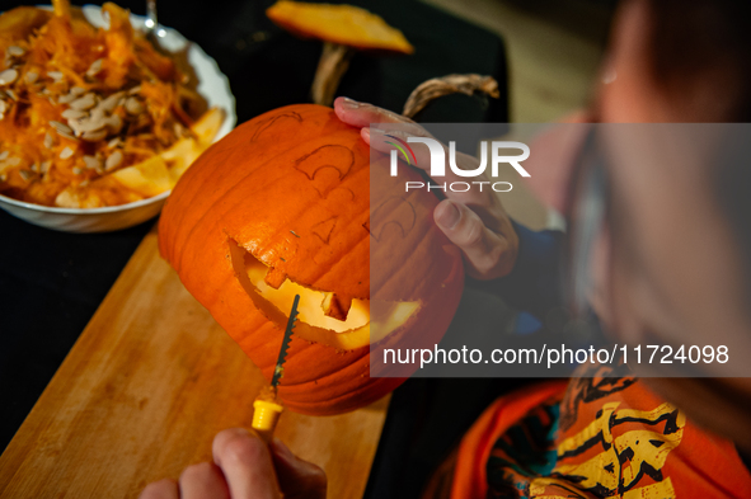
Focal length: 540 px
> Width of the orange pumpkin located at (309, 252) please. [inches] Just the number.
9.3
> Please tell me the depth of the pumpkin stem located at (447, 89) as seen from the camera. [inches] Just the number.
19.2
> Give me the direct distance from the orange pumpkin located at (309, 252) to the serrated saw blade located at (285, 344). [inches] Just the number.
2.8
